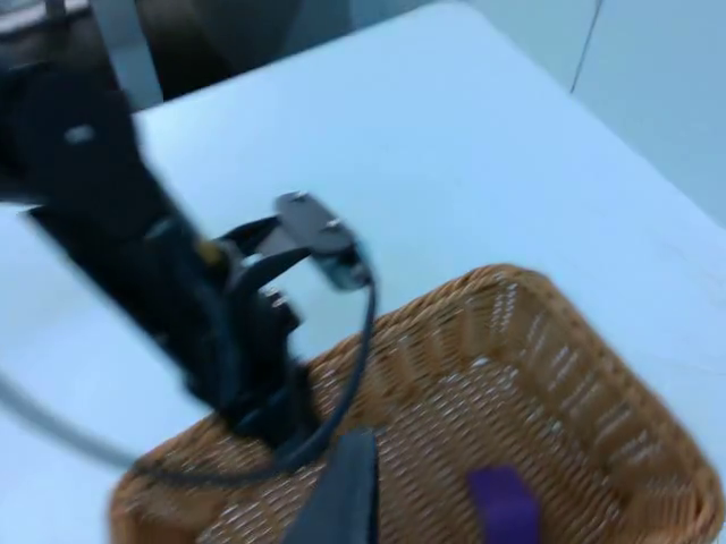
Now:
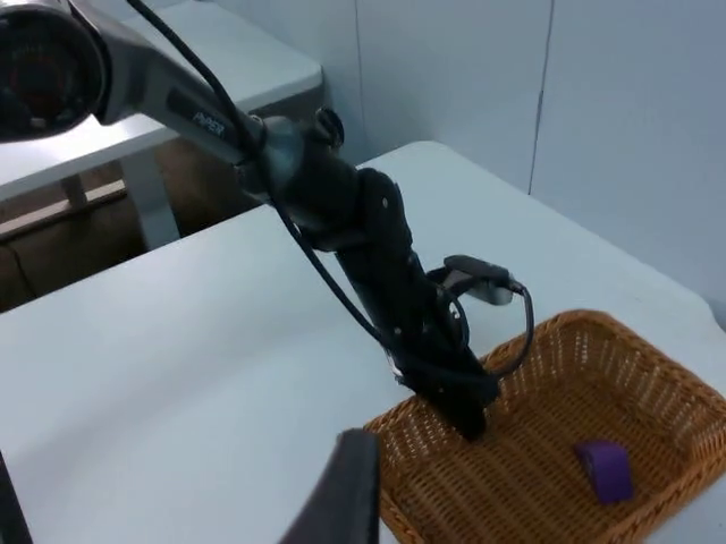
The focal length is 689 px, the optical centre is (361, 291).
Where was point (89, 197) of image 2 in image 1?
[67, 4]
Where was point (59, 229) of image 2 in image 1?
[33, 40]
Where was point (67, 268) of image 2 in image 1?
hidden
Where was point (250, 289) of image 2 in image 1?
[221, 187]
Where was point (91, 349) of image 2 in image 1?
[26, 247]
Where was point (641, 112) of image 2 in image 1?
out of view
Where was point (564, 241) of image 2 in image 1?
[604, 163]
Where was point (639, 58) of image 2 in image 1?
out of view
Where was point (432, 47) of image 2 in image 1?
out of view
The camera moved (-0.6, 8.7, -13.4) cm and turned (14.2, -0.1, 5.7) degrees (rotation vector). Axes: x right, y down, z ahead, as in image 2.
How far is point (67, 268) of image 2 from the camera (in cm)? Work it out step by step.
Match in image 1: hidden, so can't triangulate
Depth ≈ 203.2 cm
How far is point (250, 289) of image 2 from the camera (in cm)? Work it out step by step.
Match in image 1: (221, 187)
Lens distortion: small
Without the rotation = (221, 187) rotated by (-14.2, 0.1, -5.7) degrees = (222, 373)
Parallax in y = 373 - 289 = 84 px
Pixels from centre = 373 - 291 = 82 px
Depth = (focal length · move down - pixels from centre · move ahead) / parallax = (689 · 8.7 - 82 · (-13.4)) / 84 = (5994.3 - (-1098.8)) / 84 = 7093.1 / 84 = 84.4 cm
